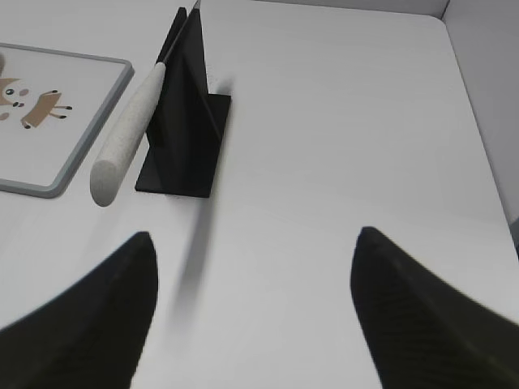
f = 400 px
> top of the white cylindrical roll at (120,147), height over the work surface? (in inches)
6.0
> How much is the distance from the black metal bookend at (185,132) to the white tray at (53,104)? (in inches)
7.8
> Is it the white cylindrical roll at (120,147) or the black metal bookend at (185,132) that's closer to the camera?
white cylindrical roll
